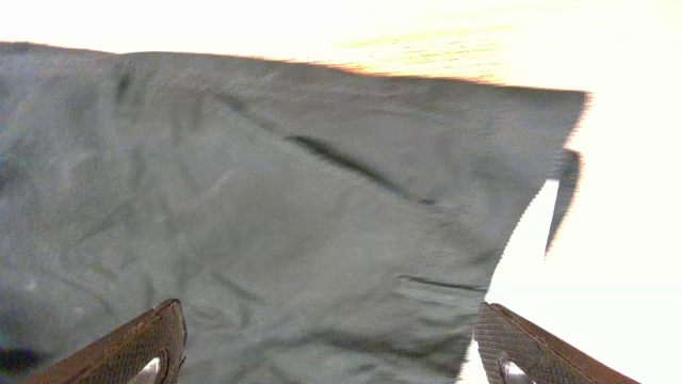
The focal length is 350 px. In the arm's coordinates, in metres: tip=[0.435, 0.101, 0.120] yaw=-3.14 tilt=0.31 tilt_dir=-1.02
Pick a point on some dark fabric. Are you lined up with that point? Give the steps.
Dark fabric: at (296, 195)
Spot straight below the gripper: (371, 212)
Offset right in the picture ≈ -0.050 m
Offset up in the picture ≈ 0.009 m
Picture right, in the arm's axes = (cos(yaw), sin(yaw)) = (cos(-3.14), sin(-3.14)) = (-1.000, -0.002)
Picture up, in the arm's axes = (-sin(yaw), cos(yaw)) = (0.002, -1.000)
Move = offset right × picture right + offset up × picture up = -0.050 × (-1.000, -0.002) + 0.009 × (0.002, -1.000) = (0.050, -0.009) m
Goal = tip + move = (0.435, 0.101) + (0.050, -0.009) = (0.485, 0.092) m
Distance to move = √(0.050² + (-0.009)²) = 0.051 m
Lined up (within 0.02 m)? 0.051 ≥ 0.02, so no
